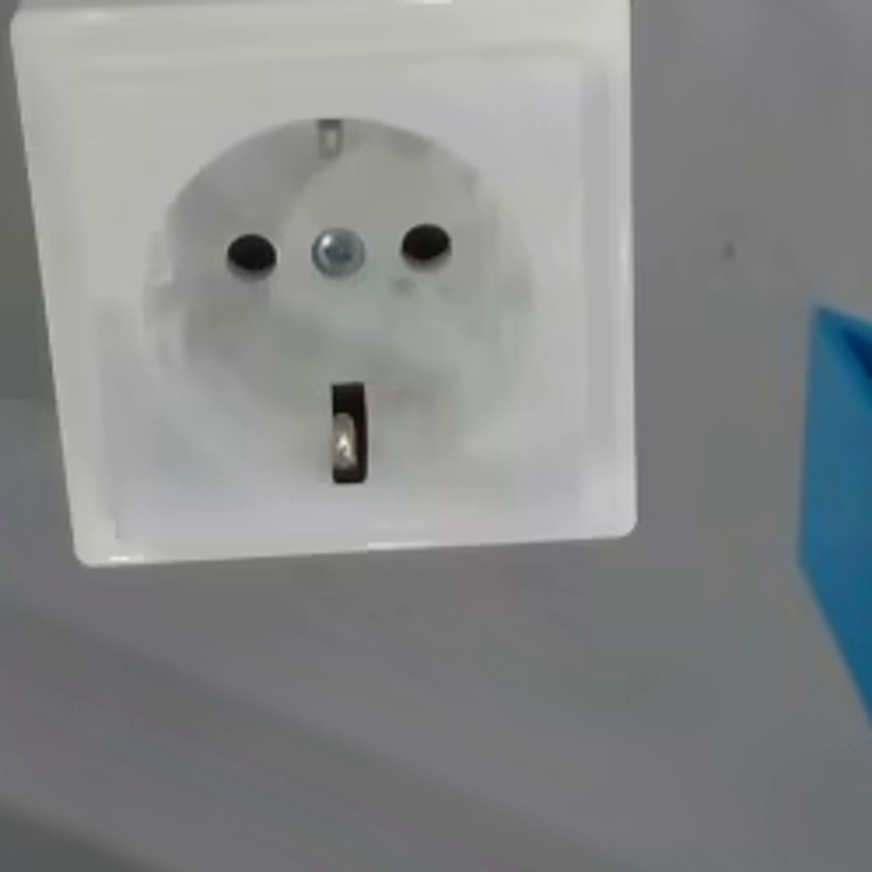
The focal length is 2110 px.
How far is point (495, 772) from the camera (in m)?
0.292
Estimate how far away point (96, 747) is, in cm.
29.1
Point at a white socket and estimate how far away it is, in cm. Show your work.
Location: (334, 134)
Edge pixels: (40, 248), (628, 215)
Span in pixels = √((628 - 40)² + (248 - 215)²) = 589 px
Actual span ≈ 5.9 cm
Depth = focal length · actual span / span in pixels = 2110 · 5.9 / 589 = 21.1 cm
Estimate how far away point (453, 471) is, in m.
0.221
